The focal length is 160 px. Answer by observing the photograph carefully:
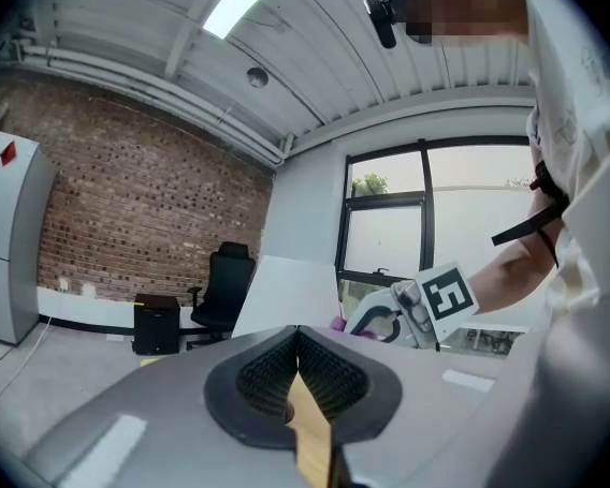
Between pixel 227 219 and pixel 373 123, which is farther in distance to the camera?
pixel 227 219

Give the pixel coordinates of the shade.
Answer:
(278, 294)

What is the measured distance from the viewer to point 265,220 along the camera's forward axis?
95.21 inches

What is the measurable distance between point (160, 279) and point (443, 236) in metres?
2.841

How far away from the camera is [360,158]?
6.400ft

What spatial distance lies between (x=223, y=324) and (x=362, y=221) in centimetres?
173.1

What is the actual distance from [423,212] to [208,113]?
2497 millimetres

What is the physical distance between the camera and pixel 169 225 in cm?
141.5

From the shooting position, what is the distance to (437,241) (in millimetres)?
1272

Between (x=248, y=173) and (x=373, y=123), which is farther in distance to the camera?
(x=248, y=173)

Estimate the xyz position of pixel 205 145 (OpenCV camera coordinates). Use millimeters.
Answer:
(-1232, -1257, 1646)

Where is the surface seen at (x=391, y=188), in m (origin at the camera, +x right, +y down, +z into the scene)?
(0.967, -0.621, 1.657)

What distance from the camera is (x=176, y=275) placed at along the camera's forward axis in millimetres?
1481

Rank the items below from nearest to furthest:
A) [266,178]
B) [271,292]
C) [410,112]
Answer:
1. [271,292]
2. [410,112]
3. [266,178]

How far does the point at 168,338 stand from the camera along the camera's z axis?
3.469 feet

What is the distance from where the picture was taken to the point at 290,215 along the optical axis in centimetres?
212.3

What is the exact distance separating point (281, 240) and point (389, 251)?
1.299m

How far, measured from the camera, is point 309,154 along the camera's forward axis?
7.038 feet
